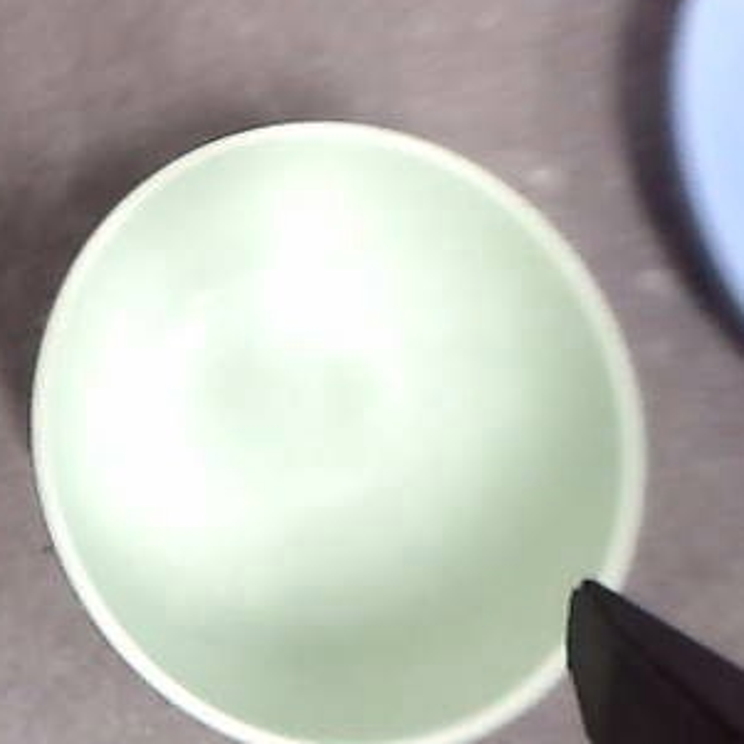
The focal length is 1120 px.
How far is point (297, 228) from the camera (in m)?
0.28
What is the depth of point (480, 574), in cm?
27.0
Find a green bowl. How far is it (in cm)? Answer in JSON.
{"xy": [339, 436], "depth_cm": 29.7}
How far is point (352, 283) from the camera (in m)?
0.30
